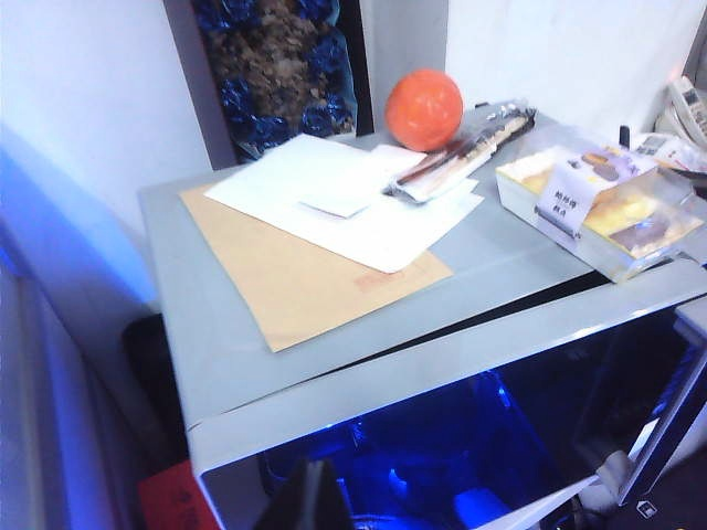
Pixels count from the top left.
Depth of the point at 551,172 from the viewer, in cm? Tell me briefly. Approximately 40.4 centimetres.
How far is the point at 515,383 located from the point at 428,124, in cm? Tell me briefly. 25.8 centimetres or so.
How far away from the viewer does the point at 54,65 sit, in cm? Tell me briefly. That's 63.4 centimetres.
Give me the range from the camera to the point at 428,124. [cm] Tell me briefly. Approximately 47.6 centimetres.
which of the point at 666,28 and the point at 75,187 does the camera see from farther away
Tell me briefly. That's the point at 666,28.
Depth check: which is nearer the camera, the point at 515,383 or the point at 107,43? Tell me briefly. That's the point at 515,383.
